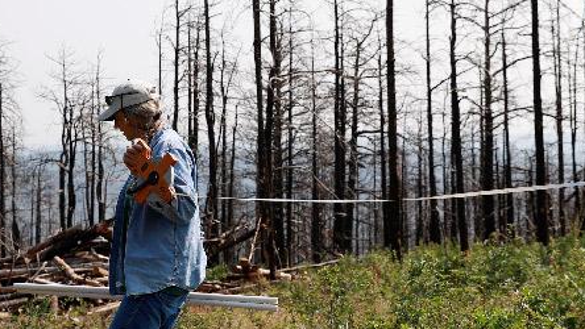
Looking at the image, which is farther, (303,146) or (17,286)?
(303,146)

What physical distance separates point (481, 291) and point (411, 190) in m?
45.6

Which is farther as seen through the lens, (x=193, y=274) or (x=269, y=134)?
(x=269, y=134)

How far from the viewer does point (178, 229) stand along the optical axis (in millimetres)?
4181

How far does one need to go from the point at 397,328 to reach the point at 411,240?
2070 inches

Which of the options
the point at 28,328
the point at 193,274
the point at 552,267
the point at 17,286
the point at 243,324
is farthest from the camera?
the point at 552,267

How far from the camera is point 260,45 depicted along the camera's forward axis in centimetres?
1688

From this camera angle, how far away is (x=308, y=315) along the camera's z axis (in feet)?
28.5

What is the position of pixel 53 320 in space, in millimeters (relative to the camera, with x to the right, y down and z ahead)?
(-2560, 1670, 9168)

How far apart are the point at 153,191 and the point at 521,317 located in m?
3.20

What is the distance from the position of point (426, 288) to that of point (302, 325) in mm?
2720

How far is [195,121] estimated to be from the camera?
27197 mm

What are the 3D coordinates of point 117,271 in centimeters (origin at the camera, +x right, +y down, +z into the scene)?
(-88, 54, 431)

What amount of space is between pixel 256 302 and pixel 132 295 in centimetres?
95

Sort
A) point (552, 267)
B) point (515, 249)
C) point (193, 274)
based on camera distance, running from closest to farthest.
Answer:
point (193, 274) < point (552, 267) < point (515, 249)

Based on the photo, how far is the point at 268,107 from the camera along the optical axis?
16530mm

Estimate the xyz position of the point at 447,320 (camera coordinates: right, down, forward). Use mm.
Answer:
(1213, 1233, 7240)

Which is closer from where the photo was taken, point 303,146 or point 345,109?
point 345,109

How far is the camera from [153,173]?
402 centimetres

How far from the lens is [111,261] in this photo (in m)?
4.40

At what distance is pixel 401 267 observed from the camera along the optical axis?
13.5m

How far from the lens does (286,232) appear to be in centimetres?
2332

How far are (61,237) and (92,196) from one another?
19.9m
